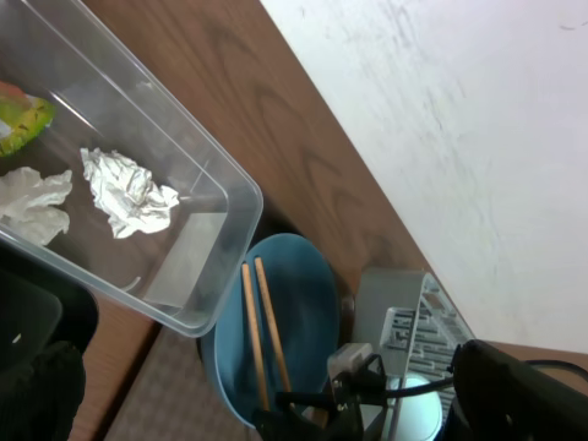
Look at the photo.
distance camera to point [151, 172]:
34 centimeters
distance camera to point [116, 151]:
31 centimeters
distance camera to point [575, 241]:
68 centimeters
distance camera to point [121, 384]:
33 centimeters
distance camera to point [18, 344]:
27 centimeters
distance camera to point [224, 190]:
34 centimeters
